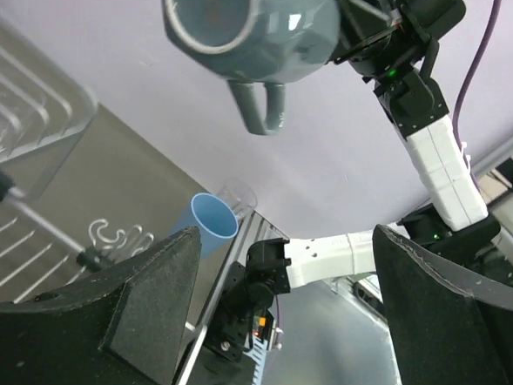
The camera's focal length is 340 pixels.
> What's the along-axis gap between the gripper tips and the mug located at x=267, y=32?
8.7cm
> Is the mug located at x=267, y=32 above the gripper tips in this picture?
yes
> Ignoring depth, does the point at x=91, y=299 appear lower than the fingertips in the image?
yes
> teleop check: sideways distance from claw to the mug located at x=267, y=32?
0.9cm to the left
